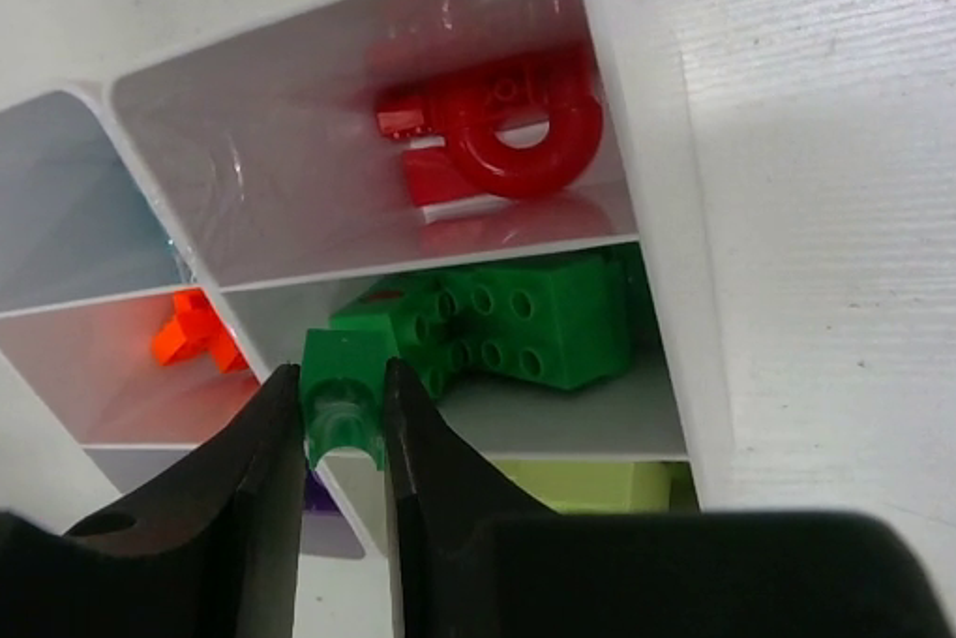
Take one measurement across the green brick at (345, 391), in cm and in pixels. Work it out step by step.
Physical span ≈ 2.2 cm
Opposite edges: (343, 445), (349, 331)
Span in pixels = √((349 − 343)² + (445 − 331)²) = 114 px
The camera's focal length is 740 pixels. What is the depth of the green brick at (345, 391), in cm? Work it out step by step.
Depth = focal length × physical span ÷ span in pixels = 740 × 2.2 ÷ 114 = 14.3 cm
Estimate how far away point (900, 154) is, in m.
0.195
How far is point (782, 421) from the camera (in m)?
0.223
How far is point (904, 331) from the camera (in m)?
0.203
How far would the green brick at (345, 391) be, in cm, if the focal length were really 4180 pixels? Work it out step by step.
Depth = focal length × physical span ÷ span in pixels = 4180 × 2.2 ÷ 114 = 80.7 cm
